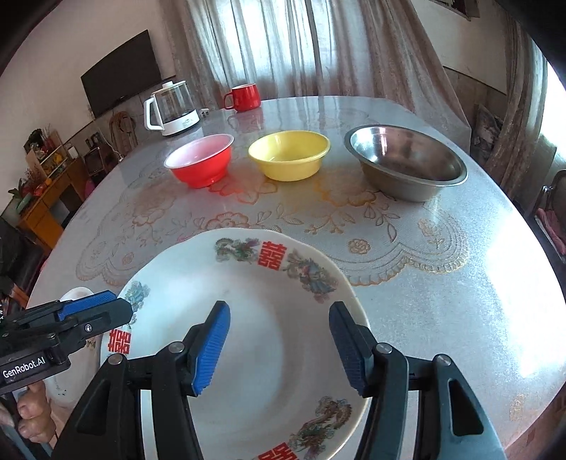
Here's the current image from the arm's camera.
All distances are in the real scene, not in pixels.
Input: How far is pixel [430, 374] from pixel [342, 147]?
Output: 36.7 centimeters.
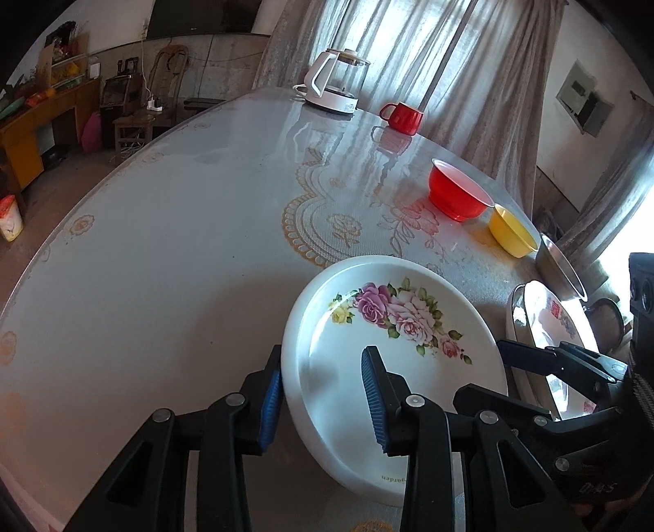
Input: How far is pixel [216, 301] from pixel [425, 252]?
Output: 19.8 centimeters.
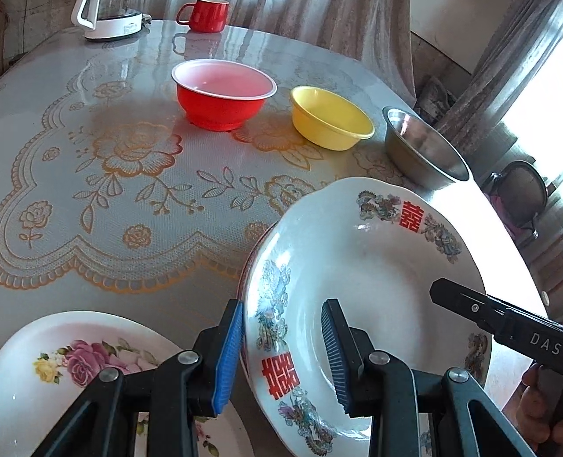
Input: How far is pixel [58, 304] from pixel [374, 13]?
Output: 199.4 centimeters.
